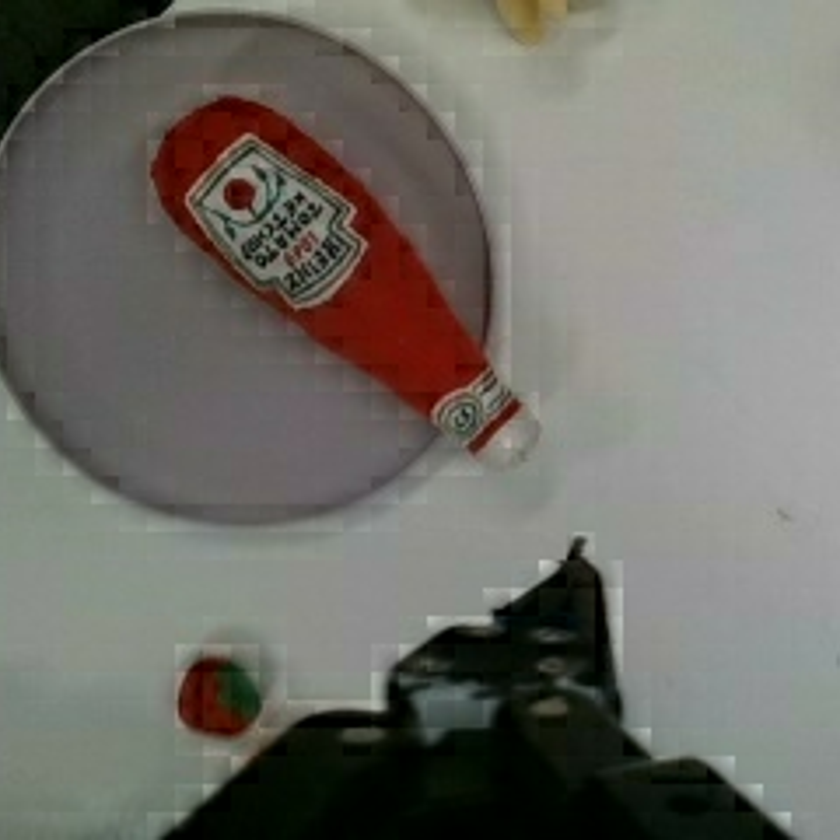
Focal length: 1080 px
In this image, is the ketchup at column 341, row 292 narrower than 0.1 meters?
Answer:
Yes.
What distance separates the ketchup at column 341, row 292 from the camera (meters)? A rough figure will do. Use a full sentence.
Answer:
The camera is separated from the ketchup at column 341, row 292 by 0.47 meters.
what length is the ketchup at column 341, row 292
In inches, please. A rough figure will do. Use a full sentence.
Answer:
The object referred to as the ketchup at column 341, row 292 is roughly 8 inches long.
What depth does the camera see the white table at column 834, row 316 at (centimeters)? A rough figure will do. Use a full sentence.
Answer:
The camera is separated from the white table at column 834, row 316 by 52 centimeters.
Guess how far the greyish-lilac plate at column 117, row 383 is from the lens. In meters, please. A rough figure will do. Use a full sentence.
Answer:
From the lens, the greyish-lilac plate at column 117, row 383 is about 0.52 meters away.
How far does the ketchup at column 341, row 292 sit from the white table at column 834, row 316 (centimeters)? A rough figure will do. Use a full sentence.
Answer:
Taking depth into account, the white table at column 834, row 316 and the ketchup at column 341, row 292 are 24 centimeters apart.
